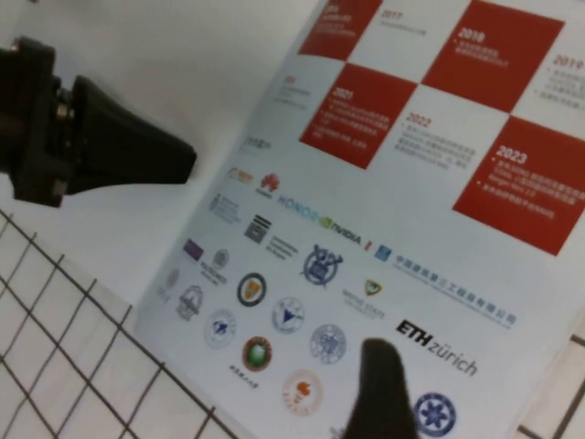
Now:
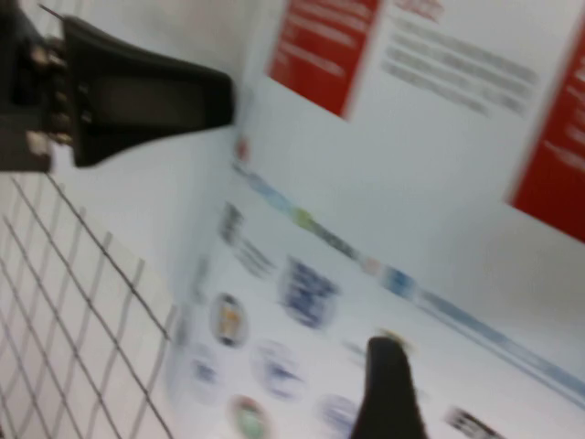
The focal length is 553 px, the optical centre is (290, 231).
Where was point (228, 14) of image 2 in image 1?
[253, 100]
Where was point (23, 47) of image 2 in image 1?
moved
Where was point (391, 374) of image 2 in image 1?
on the gripper
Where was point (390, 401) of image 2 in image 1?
on the gripper
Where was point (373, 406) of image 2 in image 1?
on the gripper
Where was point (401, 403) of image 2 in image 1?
on the gripper
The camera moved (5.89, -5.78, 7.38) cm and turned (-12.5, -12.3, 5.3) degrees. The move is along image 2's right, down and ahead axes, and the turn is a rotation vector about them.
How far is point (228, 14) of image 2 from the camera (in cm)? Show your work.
Same point in image 1: (253, 100)
Lens distortion: small
Without the rotation = (253, 100) rotated by (12.5, 12.3, -5.3) degrees = (355, -40)
Disparity in x = 355 − 228 = 127 px
Pixels from centre = 355 − 290 = 65 px
Depth = (focal length × move right − pixels from centre × move ahead) ÷ disparity = (553 × 5.89 − 65 × 7.38) ÷ 127 = (3257.17 − 479.7) ÷ 127 = 2777.47 ÷ 127 = 21.9 cm
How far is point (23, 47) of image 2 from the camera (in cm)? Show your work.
Same point in image 1: it moved, so can't triangulate
Depth ≈ 21.9 cm
